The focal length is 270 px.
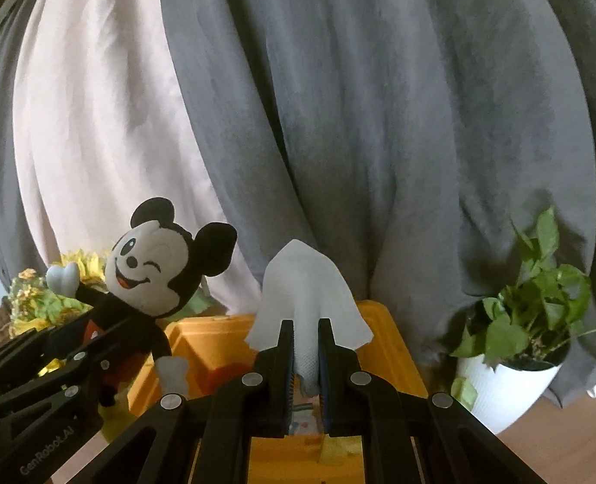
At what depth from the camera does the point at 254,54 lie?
25.2 centimetres

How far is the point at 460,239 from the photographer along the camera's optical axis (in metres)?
0.34

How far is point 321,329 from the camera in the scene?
105 millimetres

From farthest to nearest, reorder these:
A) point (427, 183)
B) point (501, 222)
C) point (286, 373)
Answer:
point (501, 222), point (427, 183), point (286, 373)

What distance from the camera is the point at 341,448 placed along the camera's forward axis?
0.14m

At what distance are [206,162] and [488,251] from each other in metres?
0.43

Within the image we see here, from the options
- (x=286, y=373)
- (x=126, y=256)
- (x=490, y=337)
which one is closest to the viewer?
(x=286, y=373)

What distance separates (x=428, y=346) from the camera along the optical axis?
361mm

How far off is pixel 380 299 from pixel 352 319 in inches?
9.10

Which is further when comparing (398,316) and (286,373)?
(398,316)

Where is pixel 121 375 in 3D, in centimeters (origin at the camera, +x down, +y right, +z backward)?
(6.9, -9.5, -10.5)

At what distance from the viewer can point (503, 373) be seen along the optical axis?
166 mm

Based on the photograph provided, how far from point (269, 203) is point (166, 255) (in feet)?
0.57

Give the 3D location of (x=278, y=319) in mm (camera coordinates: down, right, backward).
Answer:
(37, -10, -126)

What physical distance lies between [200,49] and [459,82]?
323mm

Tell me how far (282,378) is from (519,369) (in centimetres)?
23.1

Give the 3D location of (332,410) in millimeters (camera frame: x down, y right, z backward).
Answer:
(48, 10, -64)

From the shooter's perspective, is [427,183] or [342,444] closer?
[342,444]

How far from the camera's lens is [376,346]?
287mm

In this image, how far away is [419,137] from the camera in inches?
8.51

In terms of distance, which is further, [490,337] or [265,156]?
[265,156]

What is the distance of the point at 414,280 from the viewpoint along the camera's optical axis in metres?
0.29

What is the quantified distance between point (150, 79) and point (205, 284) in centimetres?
33.3
